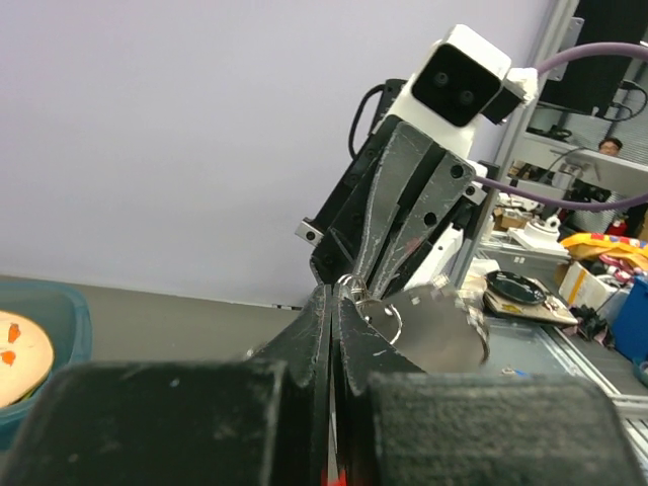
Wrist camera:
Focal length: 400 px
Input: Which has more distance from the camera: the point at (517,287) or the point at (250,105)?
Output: The point at (517,287).
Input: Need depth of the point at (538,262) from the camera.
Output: Around 53.4 inches.
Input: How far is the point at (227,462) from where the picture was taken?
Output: Around 1.2 inches.
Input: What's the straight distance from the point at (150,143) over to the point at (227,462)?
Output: Around 29.6 inches.
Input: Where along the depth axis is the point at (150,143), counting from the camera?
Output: Around 27.1 inches.
